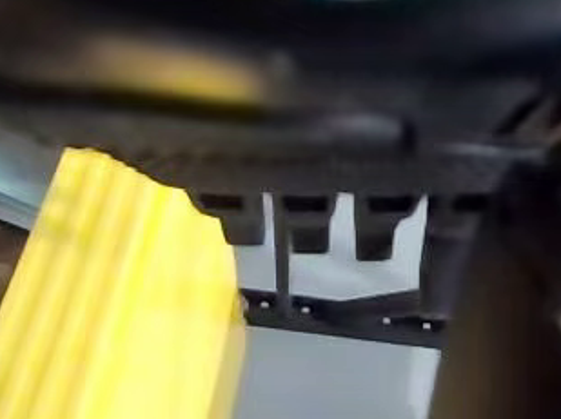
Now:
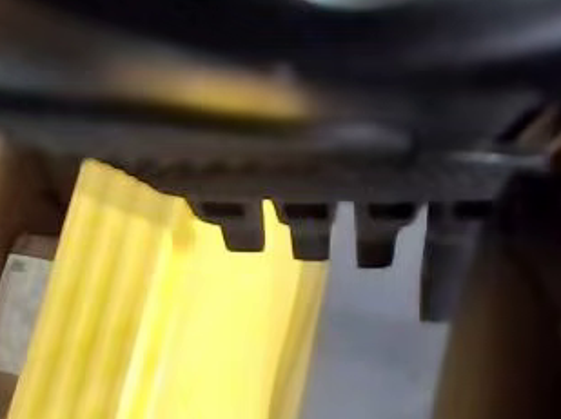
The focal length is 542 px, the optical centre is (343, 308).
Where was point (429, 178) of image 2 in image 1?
on the gripper
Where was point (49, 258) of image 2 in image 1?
out of view
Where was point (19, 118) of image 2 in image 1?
on the gripper
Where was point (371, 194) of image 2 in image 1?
on the gripper
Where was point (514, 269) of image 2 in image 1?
on the gripper
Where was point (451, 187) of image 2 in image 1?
on the gripper
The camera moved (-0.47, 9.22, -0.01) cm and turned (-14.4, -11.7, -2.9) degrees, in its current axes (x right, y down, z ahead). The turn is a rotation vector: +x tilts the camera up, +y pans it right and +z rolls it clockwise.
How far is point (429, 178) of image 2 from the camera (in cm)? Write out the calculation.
Match in image 1: it moves with the camera, so can't triangulate
Estimated depth ≈ 6.6 cm
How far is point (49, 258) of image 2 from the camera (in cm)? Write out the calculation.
Match in image 1: out of view, so can't triangulate
Estimated depth ≈ 41.7 cm
